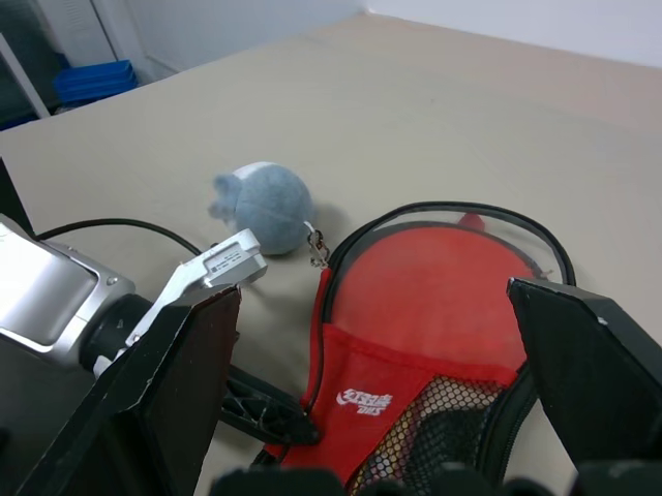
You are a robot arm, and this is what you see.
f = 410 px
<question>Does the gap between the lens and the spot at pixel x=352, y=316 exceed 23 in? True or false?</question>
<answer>false</answer>
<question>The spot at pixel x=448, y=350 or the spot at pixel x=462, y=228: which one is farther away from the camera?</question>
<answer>The spot at pixel x=462, y=228, I'd say.</answer>
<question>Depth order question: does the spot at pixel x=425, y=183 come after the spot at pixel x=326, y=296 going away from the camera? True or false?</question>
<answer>true</answer>
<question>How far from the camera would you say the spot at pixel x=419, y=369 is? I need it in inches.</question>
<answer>It's 9.7 in away.</answer>
